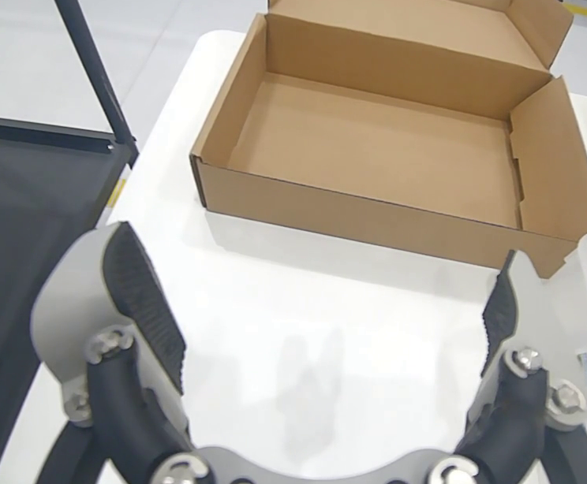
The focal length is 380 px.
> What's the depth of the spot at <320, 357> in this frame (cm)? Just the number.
27.5
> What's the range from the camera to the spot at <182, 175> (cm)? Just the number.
34.6
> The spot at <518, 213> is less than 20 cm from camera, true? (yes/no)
no
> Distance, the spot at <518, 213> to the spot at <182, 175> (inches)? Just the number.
12.7
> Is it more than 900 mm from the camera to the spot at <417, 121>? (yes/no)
no
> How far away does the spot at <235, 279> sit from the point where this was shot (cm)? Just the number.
30.0
